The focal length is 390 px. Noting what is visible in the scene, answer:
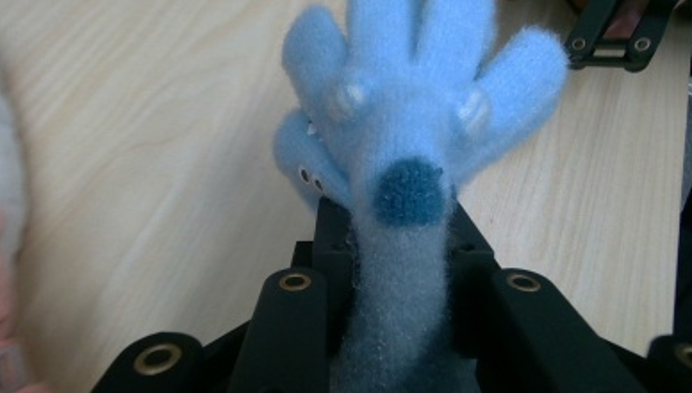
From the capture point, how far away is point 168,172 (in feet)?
0.542

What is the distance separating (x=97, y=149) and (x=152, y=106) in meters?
0.029

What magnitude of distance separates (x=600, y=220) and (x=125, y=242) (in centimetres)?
21.4

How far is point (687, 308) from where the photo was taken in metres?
0.282

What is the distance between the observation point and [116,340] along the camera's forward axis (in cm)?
14.1

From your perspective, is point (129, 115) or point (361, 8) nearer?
point (361, 8)

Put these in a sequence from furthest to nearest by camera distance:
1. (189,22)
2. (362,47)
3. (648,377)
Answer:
1. (189,22)
2. (362,47)
3. (648,377)

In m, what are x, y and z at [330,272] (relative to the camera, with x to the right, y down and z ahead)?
(-0.003, 0.015, 0.077)

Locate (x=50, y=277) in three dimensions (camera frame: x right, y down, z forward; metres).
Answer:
(-0.110, 0.030, 0.145)

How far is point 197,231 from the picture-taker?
159 mm

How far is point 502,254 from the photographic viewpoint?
0.569ft

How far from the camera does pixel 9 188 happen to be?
140 millimetres

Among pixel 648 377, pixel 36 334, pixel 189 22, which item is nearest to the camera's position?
pixel 648 377

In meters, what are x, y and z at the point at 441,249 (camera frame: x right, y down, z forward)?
(0.020, 0.011, 0.080)

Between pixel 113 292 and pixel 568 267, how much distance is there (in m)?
0.193

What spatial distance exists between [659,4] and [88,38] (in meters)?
0.251

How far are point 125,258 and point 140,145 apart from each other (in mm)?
49

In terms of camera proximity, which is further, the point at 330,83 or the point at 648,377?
the point at 330,83

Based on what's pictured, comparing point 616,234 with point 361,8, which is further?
point 616,234

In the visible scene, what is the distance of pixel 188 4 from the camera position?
0.643 feet

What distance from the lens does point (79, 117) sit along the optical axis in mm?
168

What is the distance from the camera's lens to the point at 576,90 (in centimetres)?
21.2

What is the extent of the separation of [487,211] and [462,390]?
119 millimetres
